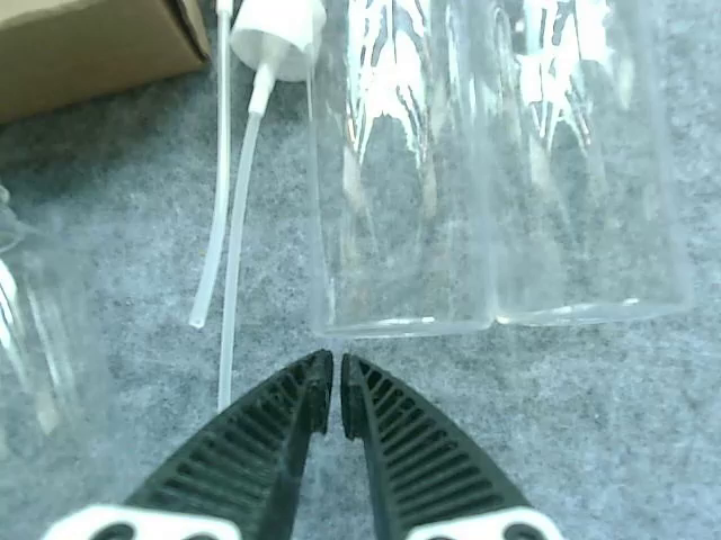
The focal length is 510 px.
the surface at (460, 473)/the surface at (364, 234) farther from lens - The surface at (364, 234).
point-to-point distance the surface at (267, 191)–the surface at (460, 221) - 55 mm.
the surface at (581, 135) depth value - 145 mm.
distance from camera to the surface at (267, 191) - 144 mm.
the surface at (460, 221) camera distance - 142 mm.
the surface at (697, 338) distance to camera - 136 mm.
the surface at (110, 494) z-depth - 133 mm.
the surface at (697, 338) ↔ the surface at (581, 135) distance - 64 mm.
